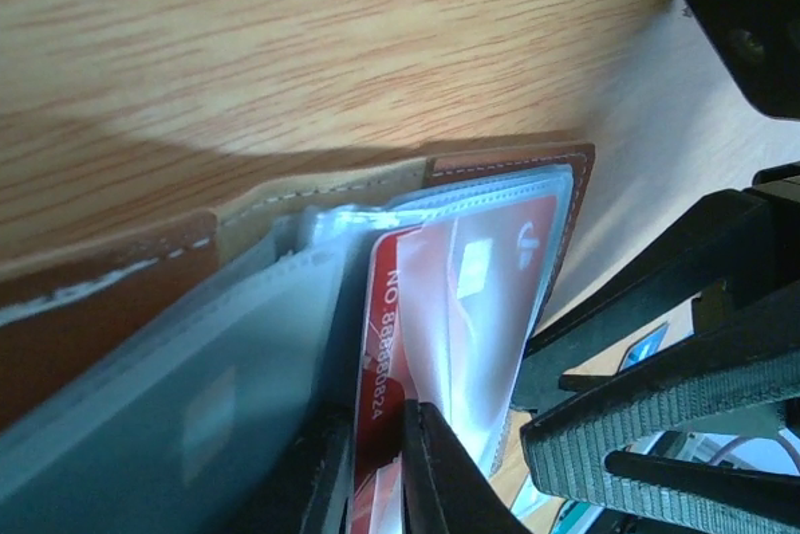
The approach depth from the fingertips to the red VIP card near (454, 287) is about 1.1 cm.
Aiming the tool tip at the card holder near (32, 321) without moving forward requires 3.6 cm to the left and 4.1 cm up.
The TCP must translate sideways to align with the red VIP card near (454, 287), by 1.4 cm to the right.
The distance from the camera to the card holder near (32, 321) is 5.5 cm.
